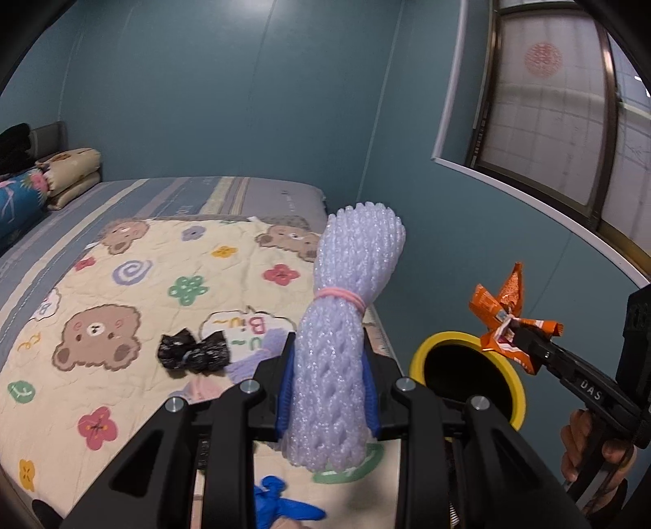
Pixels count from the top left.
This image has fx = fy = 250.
the black crumpled wrapper located at 193,352 ↔ point 294,420 distance ... 0.349m
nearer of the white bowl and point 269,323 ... not in view
point 367,66 depth (from camera) ... 1.224m
